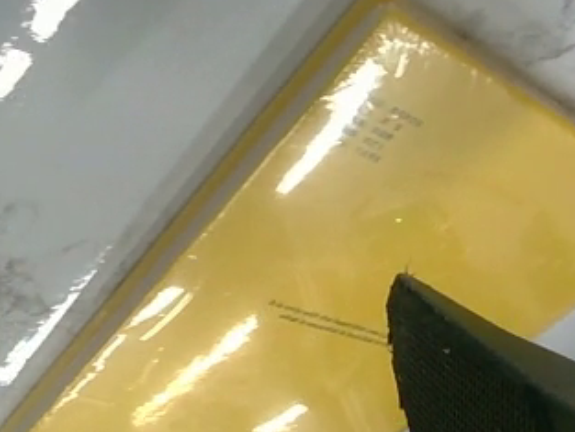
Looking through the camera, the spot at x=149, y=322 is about 0.204 m away.
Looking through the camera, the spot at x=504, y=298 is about 0.247 m away.
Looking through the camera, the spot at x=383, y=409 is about 0.278 m away.
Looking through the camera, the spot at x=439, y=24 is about 0.174 m away.
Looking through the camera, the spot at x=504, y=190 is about 0.208 m away.
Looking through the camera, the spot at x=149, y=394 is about 0.228 m away.
